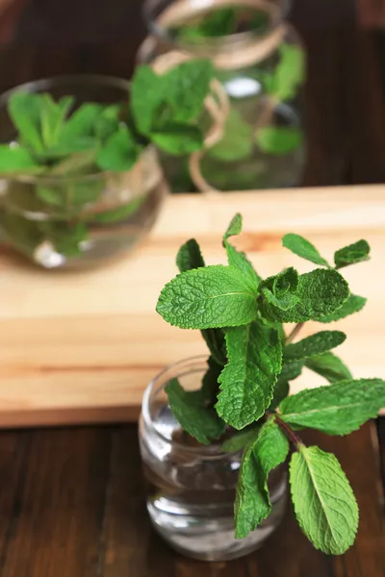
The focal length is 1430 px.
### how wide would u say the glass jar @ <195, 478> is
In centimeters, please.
~5.5cm.

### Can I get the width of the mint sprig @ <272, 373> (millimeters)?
~73mm.

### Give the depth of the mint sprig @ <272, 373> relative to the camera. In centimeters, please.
~49.2cm.

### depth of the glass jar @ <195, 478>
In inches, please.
~21.4in.

